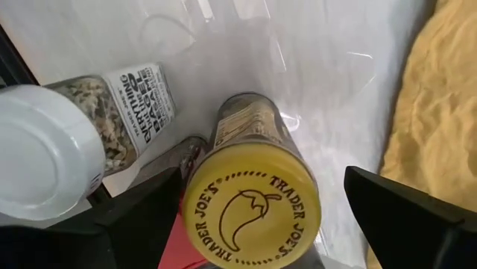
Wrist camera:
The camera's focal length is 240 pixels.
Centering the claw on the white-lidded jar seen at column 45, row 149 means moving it 7.3 centimetres to the left and 2.5 centimetres up.
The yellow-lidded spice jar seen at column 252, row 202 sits 2.9 centimetres from the gripper's fingertips.
